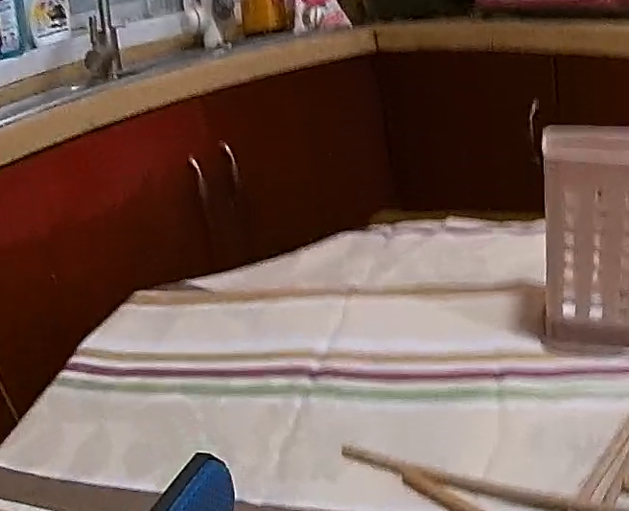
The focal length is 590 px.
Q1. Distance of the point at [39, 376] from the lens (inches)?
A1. About 28.5 in.

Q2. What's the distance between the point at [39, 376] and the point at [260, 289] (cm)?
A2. About 37.3 cm.

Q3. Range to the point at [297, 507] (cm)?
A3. About 30.7 cm.

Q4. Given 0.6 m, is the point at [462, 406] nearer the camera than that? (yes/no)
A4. Yes.

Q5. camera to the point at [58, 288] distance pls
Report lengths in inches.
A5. About 28.6 in.

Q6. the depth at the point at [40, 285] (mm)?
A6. About 708 mm.

